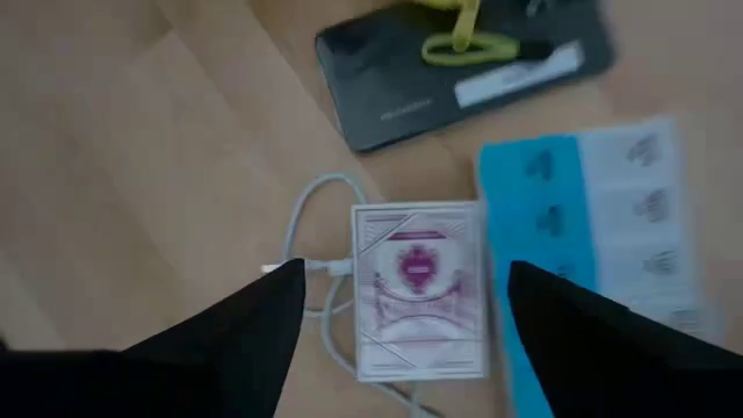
With the card box at (415, 289) as the goal, is the required motion of the pill organizer at (604, 221) to the left or to the right in the image?
a: left
b: right
a: left
Direction in the image for moving the card box at (415, 289) to the pill organizer at (604, 221)? Pick up or down.
a: up
b: down
a: up
